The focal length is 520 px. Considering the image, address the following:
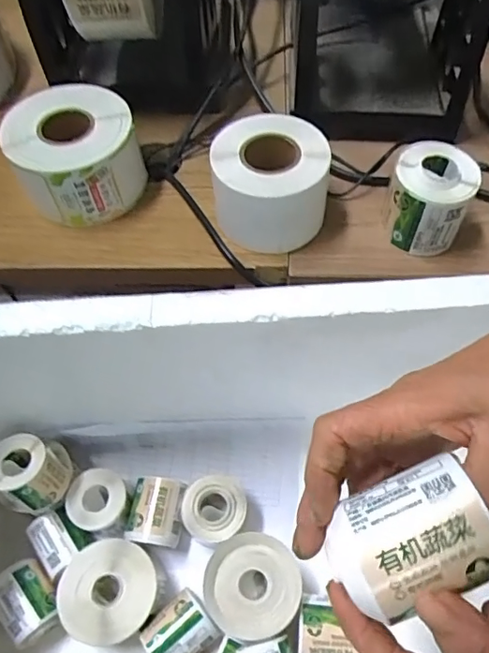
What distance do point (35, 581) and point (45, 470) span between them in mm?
114

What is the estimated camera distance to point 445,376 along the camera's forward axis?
23.2cm

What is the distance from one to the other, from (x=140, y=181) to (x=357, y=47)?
25.7 cm

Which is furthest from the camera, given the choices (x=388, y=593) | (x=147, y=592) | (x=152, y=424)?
(x=152, y=424)

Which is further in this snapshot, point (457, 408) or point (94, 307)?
point (94, 307)

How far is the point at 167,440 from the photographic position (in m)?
0.59

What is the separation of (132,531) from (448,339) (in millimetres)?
352

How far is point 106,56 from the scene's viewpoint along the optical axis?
484 mm

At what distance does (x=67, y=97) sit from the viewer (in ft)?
1.39

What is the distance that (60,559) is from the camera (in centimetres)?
50.6

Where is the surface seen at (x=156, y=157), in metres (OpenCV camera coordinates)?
(-0.081, -0.156, 0.495)

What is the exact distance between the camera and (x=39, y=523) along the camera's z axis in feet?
1.71

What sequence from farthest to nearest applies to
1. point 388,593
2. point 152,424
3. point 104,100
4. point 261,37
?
point 261,37 → point 152,424 → point 104,100 → point 388,593

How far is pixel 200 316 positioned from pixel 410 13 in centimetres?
39.5

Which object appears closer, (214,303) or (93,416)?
(214,303)

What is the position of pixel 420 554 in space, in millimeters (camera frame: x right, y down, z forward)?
(70, 91, 202)

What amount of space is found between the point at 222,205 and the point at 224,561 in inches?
13.10

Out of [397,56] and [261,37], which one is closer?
[397,56]

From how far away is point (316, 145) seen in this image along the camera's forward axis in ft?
1.32

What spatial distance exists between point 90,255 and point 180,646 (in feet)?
1.17

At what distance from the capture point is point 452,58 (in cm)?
43.9

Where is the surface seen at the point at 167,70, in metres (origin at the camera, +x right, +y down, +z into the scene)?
(-0.067, -0.224, 0.471)

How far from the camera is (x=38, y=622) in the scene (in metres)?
0.48
